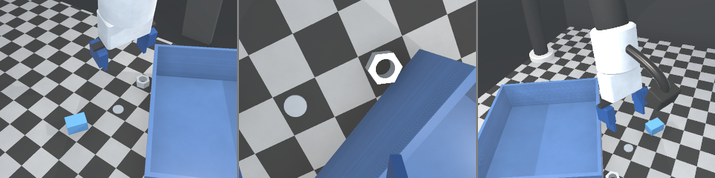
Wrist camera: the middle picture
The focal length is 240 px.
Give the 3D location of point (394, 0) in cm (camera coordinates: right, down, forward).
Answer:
(3.0, -7.5, 20.8)

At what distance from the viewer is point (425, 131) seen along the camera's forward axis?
0.156 meters

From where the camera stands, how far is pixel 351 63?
0.714ft

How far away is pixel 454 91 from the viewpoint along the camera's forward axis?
0.498ft

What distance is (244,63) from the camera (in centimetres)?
20.2

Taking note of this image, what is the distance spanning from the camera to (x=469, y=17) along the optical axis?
0.734ft

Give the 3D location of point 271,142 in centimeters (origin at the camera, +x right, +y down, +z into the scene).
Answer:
(-8.2, 5.0, 22.7)

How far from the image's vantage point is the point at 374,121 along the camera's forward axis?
211 millimetres

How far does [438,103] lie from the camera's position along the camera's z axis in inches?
6.19

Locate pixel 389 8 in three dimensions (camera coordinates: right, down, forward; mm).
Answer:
(27, -68, 210)

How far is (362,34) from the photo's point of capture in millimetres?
212

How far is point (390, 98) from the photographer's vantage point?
8.41 inches
